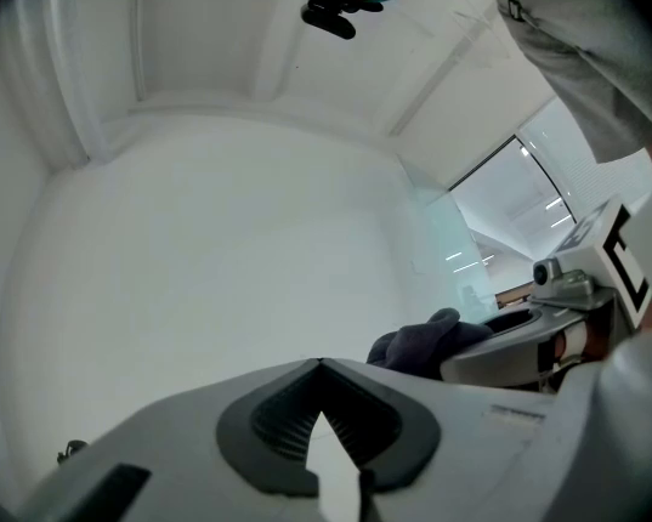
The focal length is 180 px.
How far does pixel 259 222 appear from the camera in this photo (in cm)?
80.4

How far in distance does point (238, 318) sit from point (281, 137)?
1250mm

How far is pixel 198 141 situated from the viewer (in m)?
0.908

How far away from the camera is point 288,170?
1031 mm

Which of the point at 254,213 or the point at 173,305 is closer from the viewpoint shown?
the point at 173,305

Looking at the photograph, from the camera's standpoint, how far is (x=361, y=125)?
5.253 feet

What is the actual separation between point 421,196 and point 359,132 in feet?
2.874

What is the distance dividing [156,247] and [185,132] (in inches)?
36.49

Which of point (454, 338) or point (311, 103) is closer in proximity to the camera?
point (454, 338)

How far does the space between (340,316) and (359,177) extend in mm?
985

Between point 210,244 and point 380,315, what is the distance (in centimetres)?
81.8

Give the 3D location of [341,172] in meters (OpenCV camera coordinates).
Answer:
(0.112, -0.606, 1.201)

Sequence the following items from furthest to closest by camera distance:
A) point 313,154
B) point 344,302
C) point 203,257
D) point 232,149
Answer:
point 313,154 > point 232,149 > point 344,302 > point 203,257

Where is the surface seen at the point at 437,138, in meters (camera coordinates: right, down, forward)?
(1.141, -1.245, 1.537)

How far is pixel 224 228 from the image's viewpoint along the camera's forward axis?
0.725 metres

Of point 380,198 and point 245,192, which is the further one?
point 380,198

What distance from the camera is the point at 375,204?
3.864 feet

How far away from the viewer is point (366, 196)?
1180mm

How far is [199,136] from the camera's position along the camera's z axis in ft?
3.052

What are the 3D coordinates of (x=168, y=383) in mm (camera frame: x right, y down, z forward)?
(-517, 400, 406)

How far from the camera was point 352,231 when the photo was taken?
3.260 ft

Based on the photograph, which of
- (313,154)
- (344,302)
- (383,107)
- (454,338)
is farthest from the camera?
(383,107)

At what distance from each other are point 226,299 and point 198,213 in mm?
428
